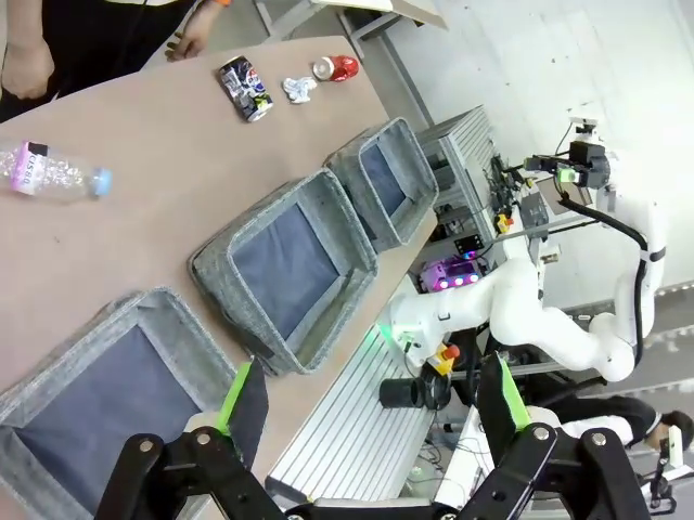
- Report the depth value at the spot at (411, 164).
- Approx. 96.5 centimeters
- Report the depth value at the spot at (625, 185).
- Approx. 66.7 centimeters
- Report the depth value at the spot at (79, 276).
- Approx. 37.9 centimeters
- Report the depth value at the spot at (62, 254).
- Approx. 36.6 centimeters
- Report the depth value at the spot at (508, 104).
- Approx. 316.0 centimeters
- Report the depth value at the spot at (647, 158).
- Approx. 264.6 centimeters
